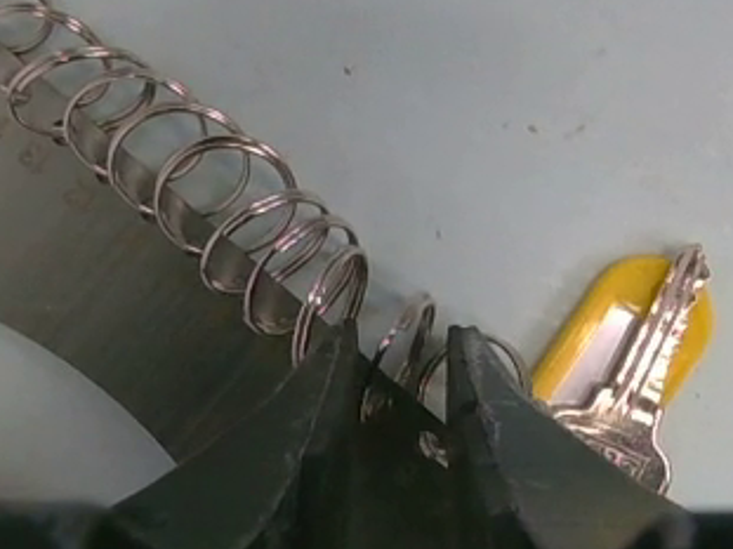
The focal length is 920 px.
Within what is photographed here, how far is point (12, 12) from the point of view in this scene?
15.7 centimetres

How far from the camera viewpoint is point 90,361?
160 mm

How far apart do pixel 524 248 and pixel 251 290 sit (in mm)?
47

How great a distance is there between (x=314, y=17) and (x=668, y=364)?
0.281ft

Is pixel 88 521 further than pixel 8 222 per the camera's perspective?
No

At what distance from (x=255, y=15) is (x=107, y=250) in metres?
0.05

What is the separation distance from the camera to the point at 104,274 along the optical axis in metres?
0.16

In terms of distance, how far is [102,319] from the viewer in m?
0.16

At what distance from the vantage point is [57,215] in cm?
15.8

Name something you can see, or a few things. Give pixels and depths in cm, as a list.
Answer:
- yellow key (625,361): 15.9 cm

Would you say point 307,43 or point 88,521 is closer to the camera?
point 88,521

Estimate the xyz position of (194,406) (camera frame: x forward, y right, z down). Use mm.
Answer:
(160, -29, 22)

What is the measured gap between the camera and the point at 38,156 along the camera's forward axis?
15.8 cm

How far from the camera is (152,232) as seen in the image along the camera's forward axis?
158mm

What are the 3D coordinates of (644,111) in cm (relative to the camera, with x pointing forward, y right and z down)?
(15.7, 4.8, -2.8)

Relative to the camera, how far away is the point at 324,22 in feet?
0.52

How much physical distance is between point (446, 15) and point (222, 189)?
0.05 metres
